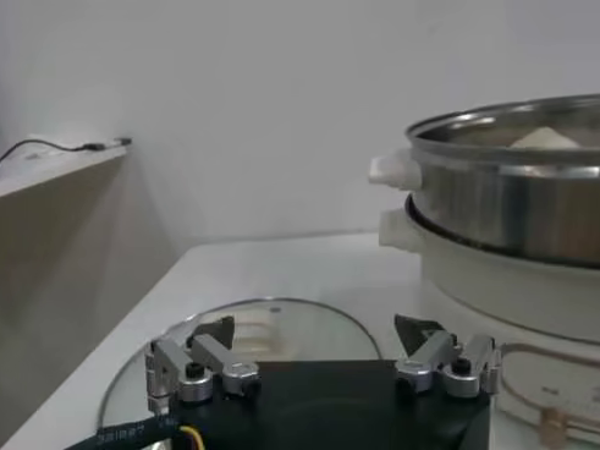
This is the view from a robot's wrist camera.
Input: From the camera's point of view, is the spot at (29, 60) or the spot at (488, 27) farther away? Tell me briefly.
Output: It would be the spot at (29, 60).
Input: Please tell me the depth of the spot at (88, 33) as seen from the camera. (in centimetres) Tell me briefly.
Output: 68.4 cm, roughly.
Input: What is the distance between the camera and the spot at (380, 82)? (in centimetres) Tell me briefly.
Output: Roughly 65.3 cm from the viewpoint.
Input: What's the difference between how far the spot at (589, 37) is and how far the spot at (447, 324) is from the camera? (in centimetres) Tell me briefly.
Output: 24.6 cm behind.
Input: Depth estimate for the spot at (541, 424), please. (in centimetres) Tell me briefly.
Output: Looks like 28.5 cm.
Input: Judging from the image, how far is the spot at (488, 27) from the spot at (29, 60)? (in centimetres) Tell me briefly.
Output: Roughly 77.7 cm in a straight line.
